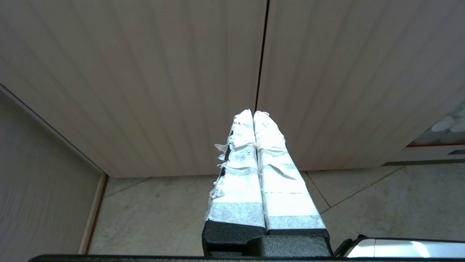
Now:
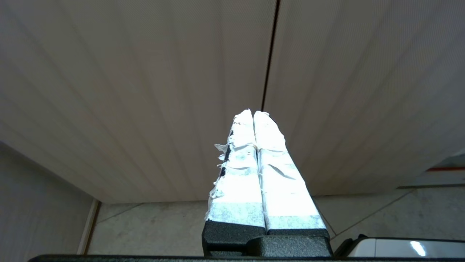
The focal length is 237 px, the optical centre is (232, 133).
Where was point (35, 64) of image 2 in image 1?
[65, 20]
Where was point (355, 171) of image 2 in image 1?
[346, 141]
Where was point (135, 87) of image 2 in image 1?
[149, 45]
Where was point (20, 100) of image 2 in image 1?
[48, 58]
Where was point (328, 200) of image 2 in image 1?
[323, 175]
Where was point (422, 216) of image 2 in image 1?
[410, 190]
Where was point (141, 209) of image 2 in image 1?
[146, 184]
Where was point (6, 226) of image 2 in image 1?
[27, 186]
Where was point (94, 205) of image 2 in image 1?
[102, 180]
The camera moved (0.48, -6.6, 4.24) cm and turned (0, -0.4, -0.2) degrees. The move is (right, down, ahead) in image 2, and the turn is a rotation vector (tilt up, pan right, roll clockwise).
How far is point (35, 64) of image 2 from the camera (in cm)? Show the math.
Match in image 1: (65, 20)
Lens distortion: small
Corrected for the turn = (65, 20) rotated by (0, 0.4, 0.2) degrees = (68, 20)
Disparity in y = 20 − 64 = -44 px
Pixels from centre = 20 − 133 = -113 px
Depth = (focal length × move down − pixels from centre × move ahead) ÷ disparity = (237 × (-6.6) − (-113) × 4.24) ÷ (-44) = (-1564.2 − (-479.12)) ÷ (-44) = -1085.08 ÷ (-44) = 24.7 cm
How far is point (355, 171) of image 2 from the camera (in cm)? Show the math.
Match in image 1: (346, 141)
Lens distortion: small
Corrected for the turn = (346, 141) rotated by (0, 0.4, 0.2) degrees = (348, 141)
Disparity in y = 141 − 171 = -30 px
Pixels from centre = 141 − 133 = 8 px
Depth = (focal length × move down − pixels from centre × move ahead) ÷ disparity = (237 × (-6.6) − 8 × 4.24) ÷ (-30) = (-1564.2 − 33.92) ÷ (-30) = -1598.12 ÷ (-30) = 53.3 cm
